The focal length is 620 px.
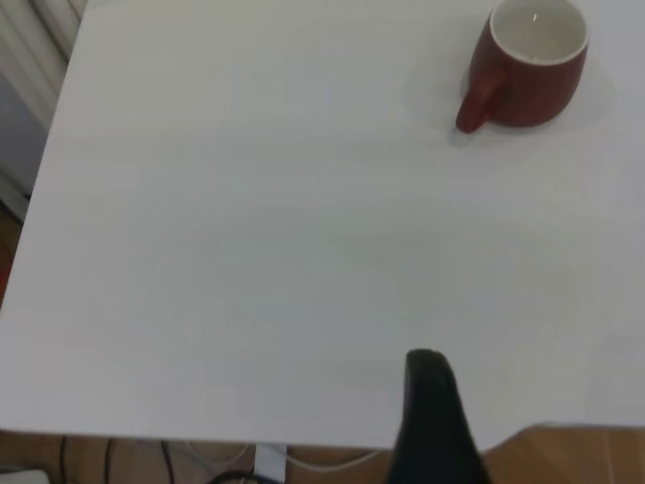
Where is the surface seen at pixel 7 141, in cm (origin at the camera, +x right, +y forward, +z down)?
(-35.3, 68.4, -11.8)

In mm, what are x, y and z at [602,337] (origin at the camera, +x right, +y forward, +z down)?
(212, 484, 68)

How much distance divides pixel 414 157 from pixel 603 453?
0.81m

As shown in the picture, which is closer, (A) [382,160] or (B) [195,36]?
(A) [382,160]

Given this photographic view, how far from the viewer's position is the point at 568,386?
0.47 meters

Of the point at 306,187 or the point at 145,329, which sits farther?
the point at 306,187

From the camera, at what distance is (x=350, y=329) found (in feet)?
1.64

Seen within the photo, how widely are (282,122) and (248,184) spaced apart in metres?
0.07

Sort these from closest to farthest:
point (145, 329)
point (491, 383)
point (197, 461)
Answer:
point (491, 383) → point (145, 329) → point (197, 461)

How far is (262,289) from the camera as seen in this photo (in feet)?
1.69

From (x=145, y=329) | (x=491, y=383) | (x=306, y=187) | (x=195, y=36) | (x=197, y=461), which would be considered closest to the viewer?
(x=491, y=383)

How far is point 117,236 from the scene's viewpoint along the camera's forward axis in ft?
1.78

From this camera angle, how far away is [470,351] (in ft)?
1.59

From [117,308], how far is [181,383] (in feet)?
0.29

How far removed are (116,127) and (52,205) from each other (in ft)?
0.30

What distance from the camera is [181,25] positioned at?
2.049 ft

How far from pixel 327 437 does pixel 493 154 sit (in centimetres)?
28.1

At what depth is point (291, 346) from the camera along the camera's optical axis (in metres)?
0.50

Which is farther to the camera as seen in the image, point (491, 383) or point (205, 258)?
point (205, 258)

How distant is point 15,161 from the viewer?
71.0 centimetres

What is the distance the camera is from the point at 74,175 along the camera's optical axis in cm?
56.6

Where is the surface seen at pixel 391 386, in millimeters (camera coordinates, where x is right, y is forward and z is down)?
(11, 108, 24)

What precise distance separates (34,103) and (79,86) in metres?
0.08
